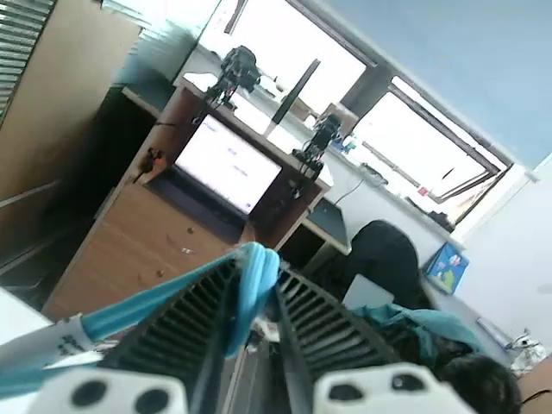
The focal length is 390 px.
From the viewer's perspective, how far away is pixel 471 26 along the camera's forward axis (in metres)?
2.121

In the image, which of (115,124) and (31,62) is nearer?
(31,62)

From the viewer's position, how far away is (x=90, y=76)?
144.3 centimetres

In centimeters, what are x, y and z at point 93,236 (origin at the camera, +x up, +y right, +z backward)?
(-9.3, -60.4, -123.6)

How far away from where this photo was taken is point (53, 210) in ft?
5.835

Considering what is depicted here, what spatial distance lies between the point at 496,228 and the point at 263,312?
278.4 cm

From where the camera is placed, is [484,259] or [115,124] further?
[484,259]

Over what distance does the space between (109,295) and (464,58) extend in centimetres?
213.5

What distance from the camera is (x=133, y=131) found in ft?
5.818

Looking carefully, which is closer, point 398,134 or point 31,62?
point 31,62

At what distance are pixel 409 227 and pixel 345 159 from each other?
605 millimetres

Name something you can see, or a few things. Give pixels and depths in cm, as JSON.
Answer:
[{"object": "laptop", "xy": [225, 167], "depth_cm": 149.0}]

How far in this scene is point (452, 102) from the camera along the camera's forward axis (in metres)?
2.254

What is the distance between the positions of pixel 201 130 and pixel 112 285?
0.627m

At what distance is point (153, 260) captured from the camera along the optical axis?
1.270 meters

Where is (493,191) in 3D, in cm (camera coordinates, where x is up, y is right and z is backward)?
(9.7, 132.6, -246.6)

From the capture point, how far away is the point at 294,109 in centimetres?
225.3

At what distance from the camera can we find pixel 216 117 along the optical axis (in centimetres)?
144.4
